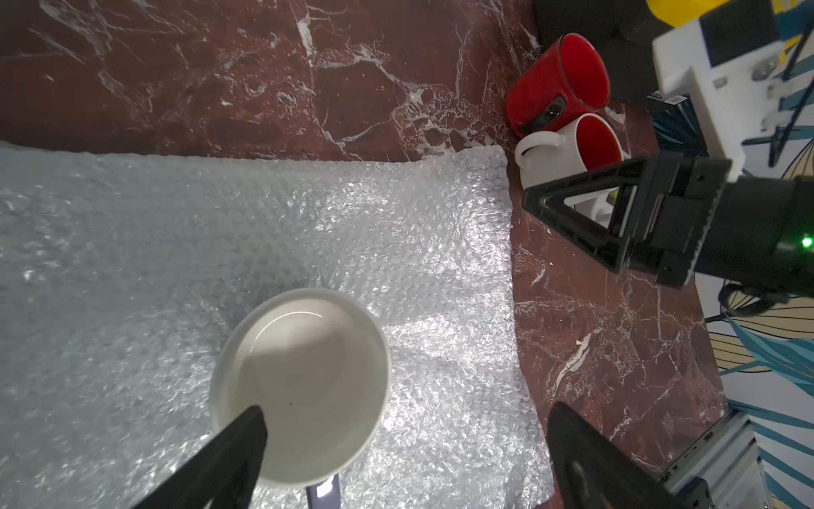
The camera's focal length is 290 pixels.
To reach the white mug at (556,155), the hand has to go right.
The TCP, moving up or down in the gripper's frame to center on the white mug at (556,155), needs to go 3.6 centimetres up.
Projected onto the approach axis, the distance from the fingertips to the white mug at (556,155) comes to 26.2 centimetres.
